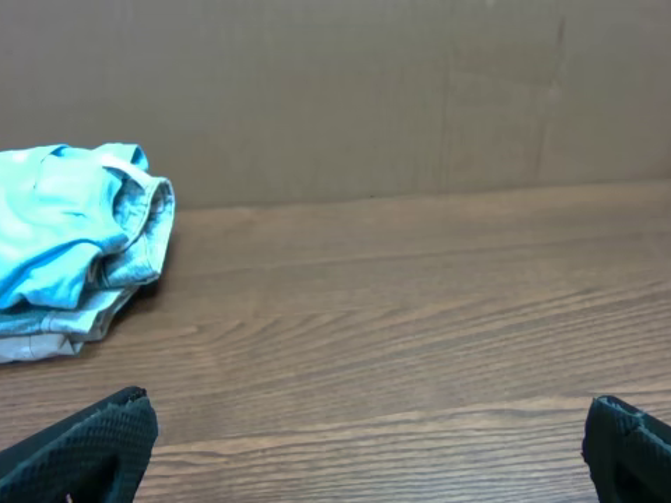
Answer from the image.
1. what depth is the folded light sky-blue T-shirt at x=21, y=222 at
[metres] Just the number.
0.379
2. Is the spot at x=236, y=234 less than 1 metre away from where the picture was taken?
Yes
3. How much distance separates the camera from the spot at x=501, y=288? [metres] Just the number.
0.425
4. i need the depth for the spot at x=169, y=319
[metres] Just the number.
0.411
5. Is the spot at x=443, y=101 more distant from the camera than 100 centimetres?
No
